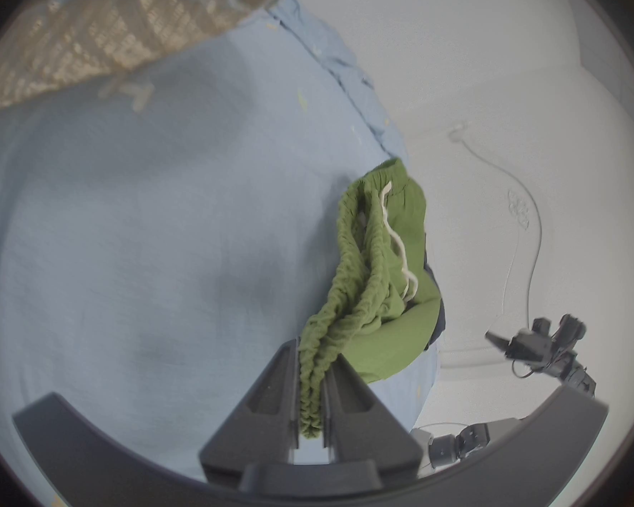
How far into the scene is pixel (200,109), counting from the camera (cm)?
9.1 cm.
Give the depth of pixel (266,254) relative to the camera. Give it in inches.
4.7 in.
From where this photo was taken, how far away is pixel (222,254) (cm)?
9.5 cm.
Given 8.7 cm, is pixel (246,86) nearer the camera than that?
No.
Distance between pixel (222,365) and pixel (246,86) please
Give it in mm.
222 mm.
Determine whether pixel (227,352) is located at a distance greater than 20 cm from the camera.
No.
